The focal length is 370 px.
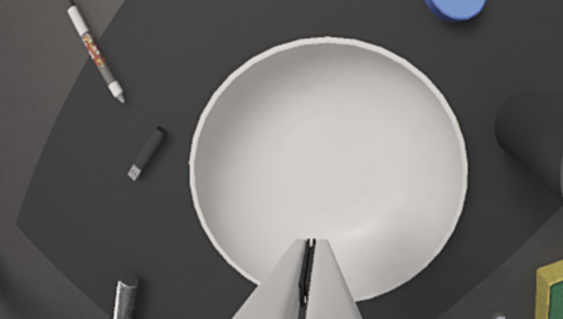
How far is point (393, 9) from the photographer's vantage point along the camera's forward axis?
23.8 centimetres

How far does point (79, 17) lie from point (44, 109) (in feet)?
0.312

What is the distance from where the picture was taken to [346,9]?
24.3 cm

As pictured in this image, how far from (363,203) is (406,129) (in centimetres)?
6.6

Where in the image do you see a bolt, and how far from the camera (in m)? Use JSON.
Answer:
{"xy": [124, 310], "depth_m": 0.314}

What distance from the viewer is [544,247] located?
0.263 m

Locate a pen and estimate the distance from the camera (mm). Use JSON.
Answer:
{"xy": [93, 49], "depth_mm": 271}

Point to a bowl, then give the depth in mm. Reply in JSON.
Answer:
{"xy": [329, 163], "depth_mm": 269}

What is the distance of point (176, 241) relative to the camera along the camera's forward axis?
31.1 cm

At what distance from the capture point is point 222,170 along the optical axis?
0.261 meters

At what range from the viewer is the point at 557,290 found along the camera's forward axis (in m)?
0.236

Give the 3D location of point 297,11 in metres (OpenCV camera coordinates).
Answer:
(0.009, -0.105, 0.249)

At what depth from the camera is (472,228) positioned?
268 mm

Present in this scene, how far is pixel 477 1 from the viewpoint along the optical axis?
20.8 centimetres

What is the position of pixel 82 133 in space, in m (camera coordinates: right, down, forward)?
(-0.179, -0.026, 0.300)
